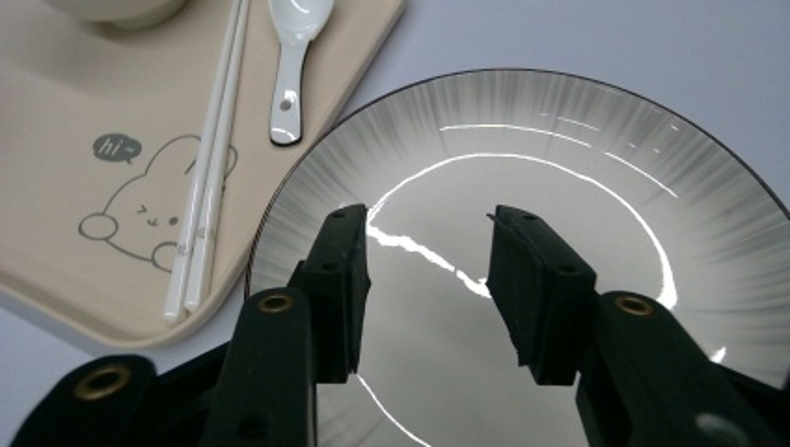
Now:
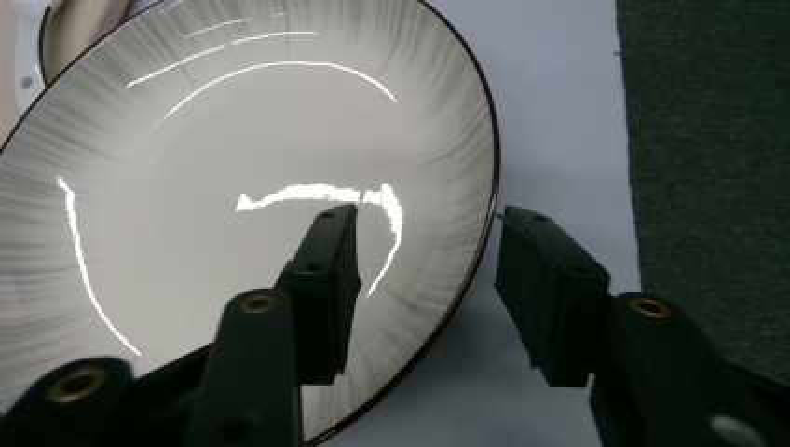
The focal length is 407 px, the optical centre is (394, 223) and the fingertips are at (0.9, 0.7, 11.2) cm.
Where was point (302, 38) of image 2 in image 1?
[566, 143]
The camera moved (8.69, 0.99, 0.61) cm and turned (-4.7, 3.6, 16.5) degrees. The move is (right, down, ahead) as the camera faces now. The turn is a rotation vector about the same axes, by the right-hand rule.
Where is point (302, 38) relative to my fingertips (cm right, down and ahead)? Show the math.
Same point in image 1: (566, 143)
Lens distortion: small
With the camera's turn undone = (566, 143) rotated by (4.7, -3.6, -16.5) degrees = (506, 68)
Shift in x = 506 - 302 = 204 px
Pixels from centre = 506 - 394 = 112 px
Depth = (focal length * move right - pixels from centre * move ahead) / shift = (407 * 8.69 - 112 * 0.61) / 204 = (3536.83 - 68.32) / 204 = 3468.51 / 204 = 17.0 cm
Right of the camera = (x - centre x) * depth / focal length = (302 - 394) * 17.0 / 407 = -3.8 cm
Down from the camera = (y - centre y) * depth / focal length = (38 - 223) * 17.0 / 407 = -7.7 cm
Offset = (right, down, depth) - fingertips = (-3.8, -7.7, 17.0) - (0.9, 0.7, 11.2) = (-4.7, -8.4, 5.8) cm
If I closed now, would that point be between the fingertips? no
